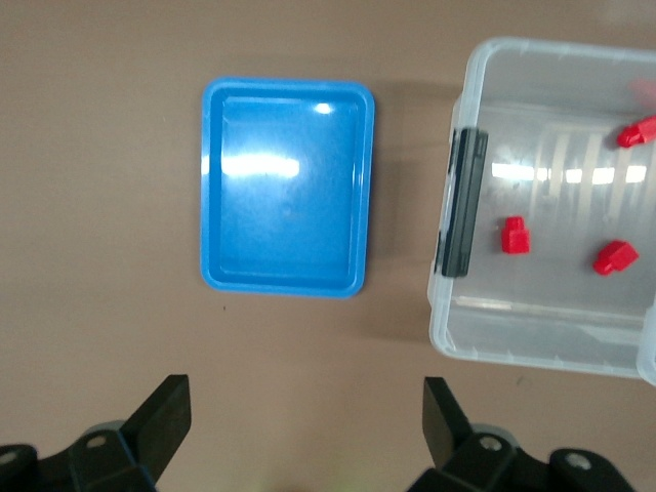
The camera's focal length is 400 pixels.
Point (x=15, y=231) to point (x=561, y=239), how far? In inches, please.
35.7
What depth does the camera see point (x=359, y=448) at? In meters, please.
0.699
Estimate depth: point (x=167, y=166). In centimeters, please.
64.5
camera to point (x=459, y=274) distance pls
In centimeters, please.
47.9
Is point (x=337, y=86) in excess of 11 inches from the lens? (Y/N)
Y
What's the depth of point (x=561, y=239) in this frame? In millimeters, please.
637
